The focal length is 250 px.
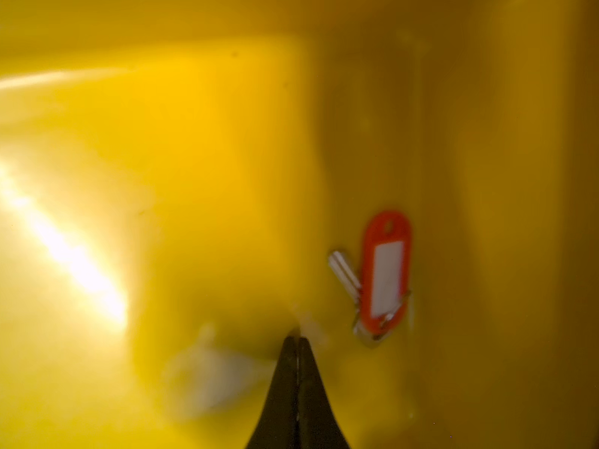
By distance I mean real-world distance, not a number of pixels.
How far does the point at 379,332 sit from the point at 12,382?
0.125 metres

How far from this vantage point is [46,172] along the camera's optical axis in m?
0.056

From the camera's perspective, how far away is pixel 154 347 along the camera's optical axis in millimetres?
80

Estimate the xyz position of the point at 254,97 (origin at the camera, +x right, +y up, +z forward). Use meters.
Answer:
(-0.013, 0.034, 0.071)

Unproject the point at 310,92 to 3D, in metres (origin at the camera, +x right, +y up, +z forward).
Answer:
(0.003, 0.038, 0.077)

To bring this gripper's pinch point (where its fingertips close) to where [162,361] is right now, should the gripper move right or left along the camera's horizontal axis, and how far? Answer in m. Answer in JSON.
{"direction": "left", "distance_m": 0.041}

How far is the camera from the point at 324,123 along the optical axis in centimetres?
8.2

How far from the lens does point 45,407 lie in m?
0.072

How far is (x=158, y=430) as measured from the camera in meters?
0.088

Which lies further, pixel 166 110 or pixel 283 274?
pixel 283 274

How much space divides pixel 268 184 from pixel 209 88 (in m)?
0.030

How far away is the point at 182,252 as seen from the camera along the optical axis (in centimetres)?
7.6

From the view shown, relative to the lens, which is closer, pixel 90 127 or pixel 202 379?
pixel 90 127

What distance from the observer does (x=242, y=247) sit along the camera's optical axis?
8.3 centimetres

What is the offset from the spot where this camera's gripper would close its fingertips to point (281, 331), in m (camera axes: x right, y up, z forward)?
(-0.003, 0.009, 0.001)

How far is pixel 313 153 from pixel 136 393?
0.308 feet

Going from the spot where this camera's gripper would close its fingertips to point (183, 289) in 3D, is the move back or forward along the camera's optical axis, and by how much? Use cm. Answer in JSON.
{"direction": "back", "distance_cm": 1.8}

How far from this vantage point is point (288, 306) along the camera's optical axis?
0.096 m

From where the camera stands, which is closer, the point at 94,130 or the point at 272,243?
the point at 94,130

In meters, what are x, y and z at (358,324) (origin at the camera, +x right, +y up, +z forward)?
(0.025, -0.040, 0.112)

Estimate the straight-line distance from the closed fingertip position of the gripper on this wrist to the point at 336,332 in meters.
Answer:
0.023

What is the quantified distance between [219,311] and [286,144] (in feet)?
0.186

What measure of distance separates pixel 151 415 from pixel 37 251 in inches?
2.44

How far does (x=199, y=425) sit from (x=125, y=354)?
1.57 inches

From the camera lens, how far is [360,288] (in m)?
0.106
